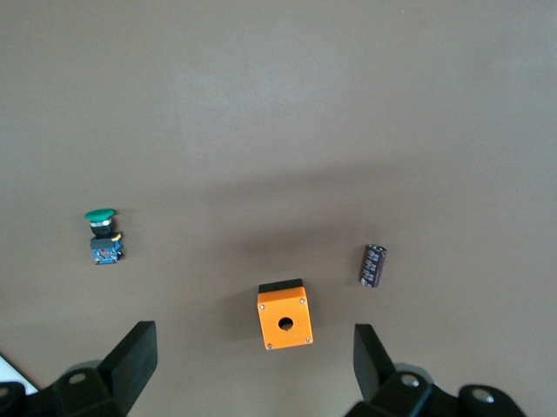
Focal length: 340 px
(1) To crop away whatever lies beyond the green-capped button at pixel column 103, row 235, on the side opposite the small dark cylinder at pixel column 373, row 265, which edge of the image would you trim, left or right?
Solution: left
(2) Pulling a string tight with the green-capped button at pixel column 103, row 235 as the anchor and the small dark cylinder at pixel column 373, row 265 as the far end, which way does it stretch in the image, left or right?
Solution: right
